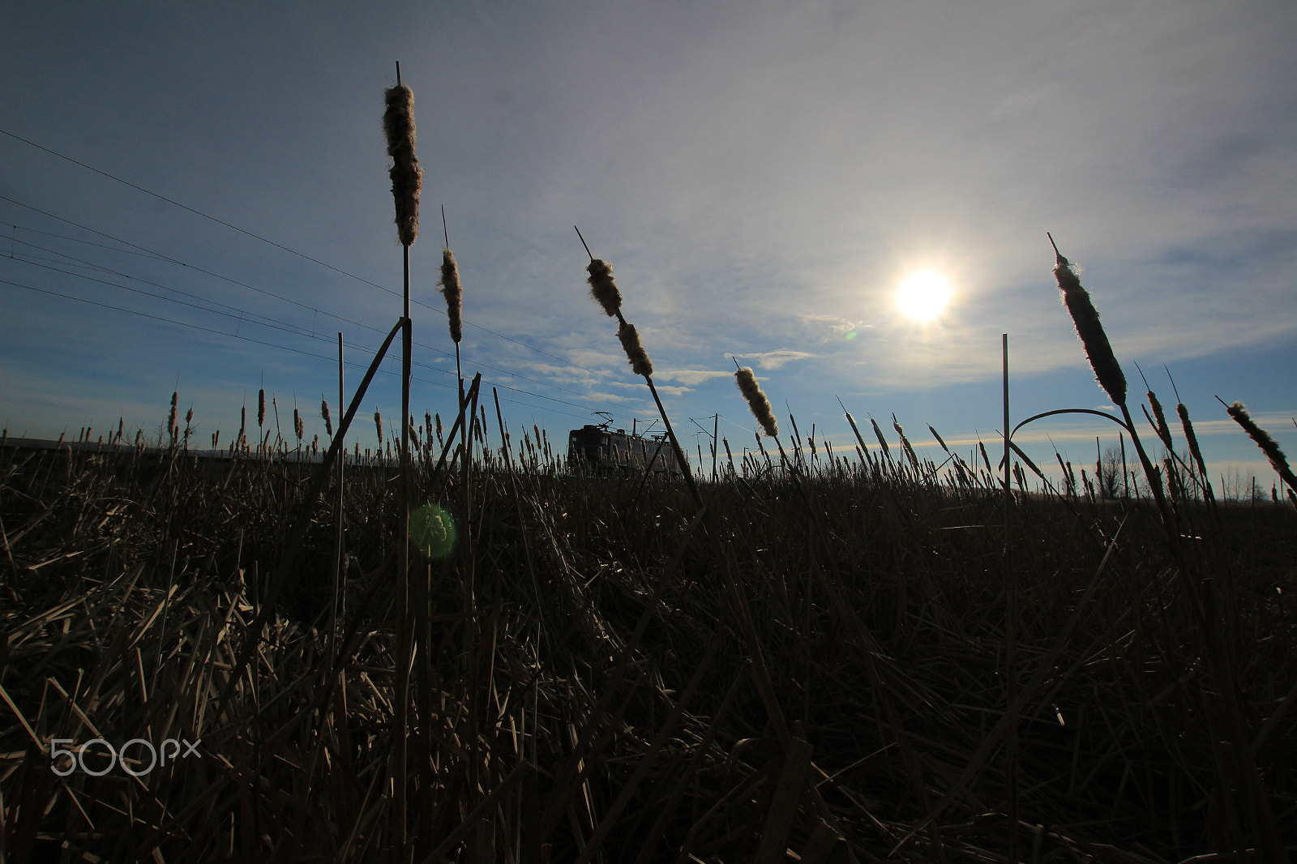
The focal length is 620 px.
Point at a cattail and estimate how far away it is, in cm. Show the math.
Pixel: (1089, 331)
Endpoints: (1050, 237), (1122, 404)
Size in pixels = √((1122 - 1050)² + (404 - 237)²) = 182 px
Real size ≈ 24.1 cm
Depth = focal length × real size / size in pixels = 620 × 24.1 / 182 = 82.1 cm
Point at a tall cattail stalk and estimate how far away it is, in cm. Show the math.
Pixel: (408, 233)
Endpoints: (402, 90), (402, 842)
Size in pixels = 842 - 90 = 752 px
Real size ≈ 94.7 cm
Depth = focal length × real size / size in pixels = 620 × 94.7 / 752 = 78.1 cm
